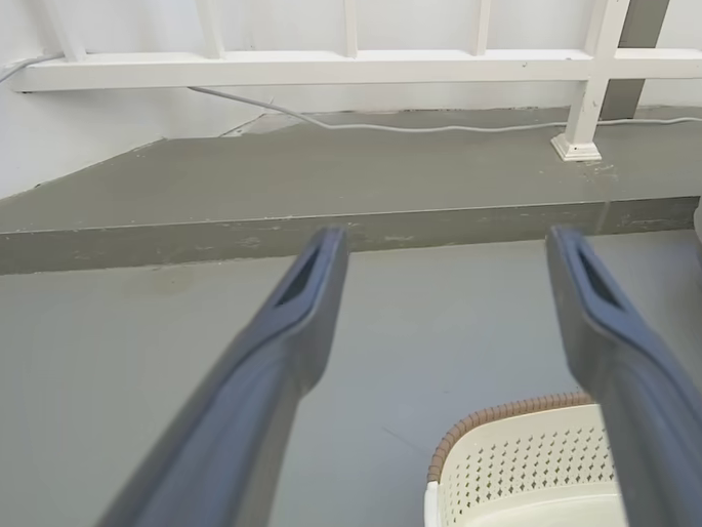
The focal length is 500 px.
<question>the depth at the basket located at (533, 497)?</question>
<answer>Maybe 19.9 inches.</answer>
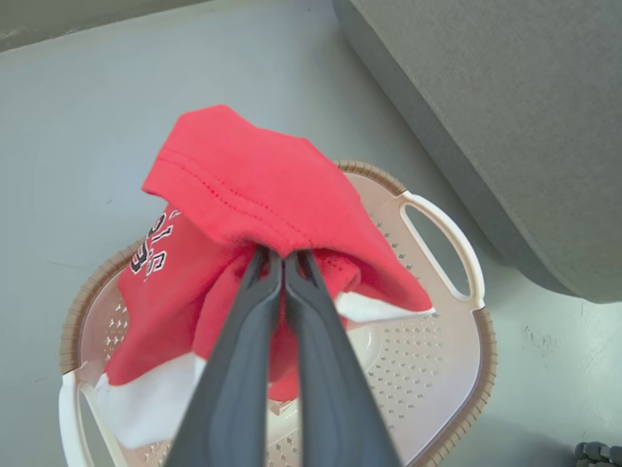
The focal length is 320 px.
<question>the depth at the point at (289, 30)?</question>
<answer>Maybe 20.1 inches.</answer>
